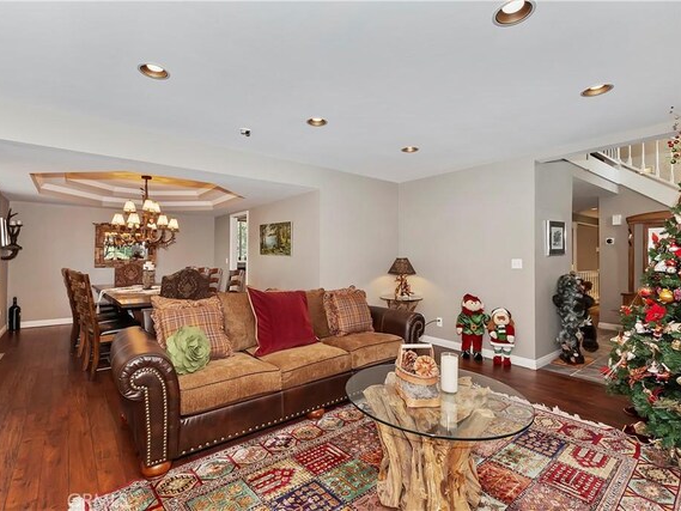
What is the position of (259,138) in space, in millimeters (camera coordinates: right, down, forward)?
(-828, -1193, 3562)

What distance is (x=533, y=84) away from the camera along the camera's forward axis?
244 cm

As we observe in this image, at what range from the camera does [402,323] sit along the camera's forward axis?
11.7 ft

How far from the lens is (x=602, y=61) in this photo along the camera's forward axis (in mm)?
2163

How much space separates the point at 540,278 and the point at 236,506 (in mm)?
3811

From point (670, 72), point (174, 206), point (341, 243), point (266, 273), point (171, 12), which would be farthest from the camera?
point (174, 206)

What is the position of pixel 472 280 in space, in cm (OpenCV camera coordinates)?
(172, 33, 459)

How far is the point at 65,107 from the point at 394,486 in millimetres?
3583

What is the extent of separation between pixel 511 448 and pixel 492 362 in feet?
6.84

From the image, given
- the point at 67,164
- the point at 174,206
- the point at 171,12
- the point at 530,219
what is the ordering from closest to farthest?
the point at 171,12 → the point at 67,164 → the point at 530,219 → the point at 174,206

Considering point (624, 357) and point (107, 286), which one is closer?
point (624, 357)

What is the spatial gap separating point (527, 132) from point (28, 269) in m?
7.77

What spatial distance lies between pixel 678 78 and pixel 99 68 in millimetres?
3814

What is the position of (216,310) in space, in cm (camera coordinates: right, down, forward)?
(-101, 45, 284)

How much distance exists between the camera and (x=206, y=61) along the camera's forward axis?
2.16 metres

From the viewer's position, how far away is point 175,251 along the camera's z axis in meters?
7.68

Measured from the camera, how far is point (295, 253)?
5.16m

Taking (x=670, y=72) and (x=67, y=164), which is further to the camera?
(x=67, y=164)

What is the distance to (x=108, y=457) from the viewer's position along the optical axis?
222cm

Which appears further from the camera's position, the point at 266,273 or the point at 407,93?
the point at 266,273

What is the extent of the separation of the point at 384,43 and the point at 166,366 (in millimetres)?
2250

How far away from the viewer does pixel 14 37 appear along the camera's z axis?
75.2 inches

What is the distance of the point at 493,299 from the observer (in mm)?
4369
